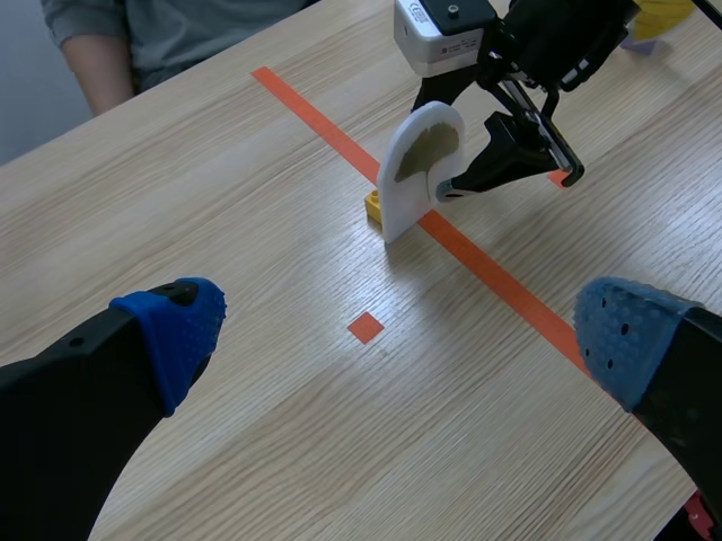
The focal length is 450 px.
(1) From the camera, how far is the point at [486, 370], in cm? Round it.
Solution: Roughly 30 cm from the viewpoint.
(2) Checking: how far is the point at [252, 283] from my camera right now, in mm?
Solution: It's about 356 mm away.
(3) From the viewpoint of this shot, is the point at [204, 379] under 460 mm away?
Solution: yep
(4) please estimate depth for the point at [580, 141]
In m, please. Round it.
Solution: Roughly 0.39 m from the viewpoint.
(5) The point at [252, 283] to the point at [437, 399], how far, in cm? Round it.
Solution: I get 17 cm.
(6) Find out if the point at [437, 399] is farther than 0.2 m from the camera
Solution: yep
